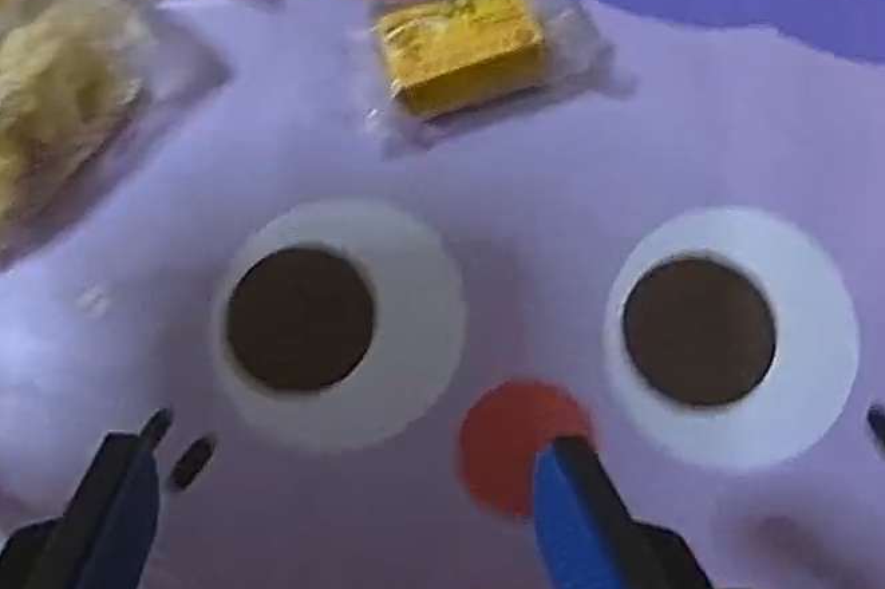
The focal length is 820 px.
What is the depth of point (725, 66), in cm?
21.3
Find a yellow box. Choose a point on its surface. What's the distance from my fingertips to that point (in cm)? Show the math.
Where the fingertips would meet: pixel (353, 463), depth ≈ 12.9 cm
Yellow box: pixel (463, 50), depth ≈ 20.9 cm
Forward = object depth − fingertip depth = 20.9 − 12.9 = 8.0 cm
Right of the fingertips ≈ 2.9 cm
Down from the fingertips ≈ -8.5 cm
Straight-line distance = √(forward² + right² + down²) = √(8.0² + 2.9² + (-8.5)²) = 12.0 cm
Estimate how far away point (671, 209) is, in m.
0.200
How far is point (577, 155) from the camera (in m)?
0.212
